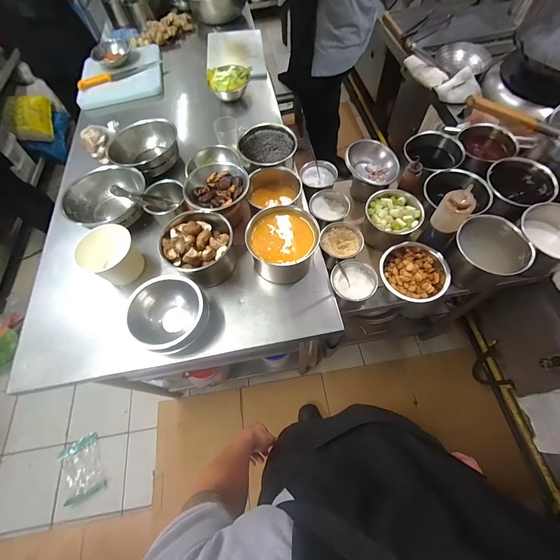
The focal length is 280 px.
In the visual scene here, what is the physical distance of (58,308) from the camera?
29.86 inches

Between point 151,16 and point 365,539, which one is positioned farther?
point 151,16

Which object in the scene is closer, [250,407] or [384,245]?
[384,245]

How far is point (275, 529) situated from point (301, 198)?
0.771 metres

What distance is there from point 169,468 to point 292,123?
2.520 metres

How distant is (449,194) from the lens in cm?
66.1

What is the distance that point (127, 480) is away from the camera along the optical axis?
1261mm

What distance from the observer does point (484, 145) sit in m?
0.924

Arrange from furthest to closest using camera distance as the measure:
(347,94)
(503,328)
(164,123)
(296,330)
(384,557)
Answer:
1. (347,94)
2. (503,328)
3. (164,123)
4. (296,330)
5. (384,557)

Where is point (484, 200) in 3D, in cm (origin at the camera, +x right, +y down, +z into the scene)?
(58.5, -22.9, 79.5)

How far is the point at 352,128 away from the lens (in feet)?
7.132

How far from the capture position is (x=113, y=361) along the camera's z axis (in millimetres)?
688

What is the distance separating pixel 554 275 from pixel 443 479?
835mm

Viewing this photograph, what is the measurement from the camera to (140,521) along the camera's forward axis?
1.192 metres

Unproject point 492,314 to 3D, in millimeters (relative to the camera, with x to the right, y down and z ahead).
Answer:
(815, 131, 1066)

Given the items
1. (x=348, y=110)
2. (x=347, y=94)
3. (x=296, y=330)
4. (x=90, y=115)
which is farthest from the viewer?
(x=347, y=94)

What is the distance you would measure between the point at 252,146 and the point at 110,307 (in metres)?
0.626

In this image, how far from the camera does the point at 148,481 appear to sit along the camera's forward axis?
1.260 metres

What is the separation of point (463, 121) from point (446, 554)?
52.55 inches

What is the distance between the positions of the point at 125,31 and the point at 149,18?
0.139 meters

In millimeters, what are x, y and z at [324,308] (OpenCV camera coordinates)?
(111, 70, 694)

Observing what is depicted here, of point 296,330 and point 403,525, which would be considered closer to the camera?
point 403,525

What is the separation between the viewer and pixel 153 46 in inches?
48.79
